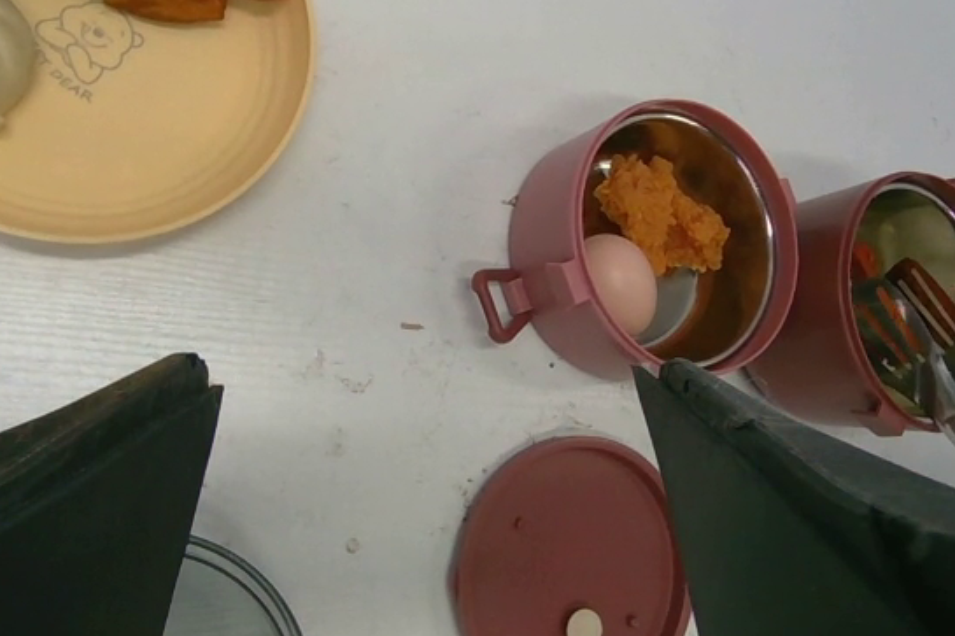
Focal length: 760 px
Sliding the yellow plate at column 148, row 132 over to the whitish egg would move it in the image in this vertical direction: down.
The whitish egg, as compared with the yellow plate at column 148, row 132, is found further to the right in the image.
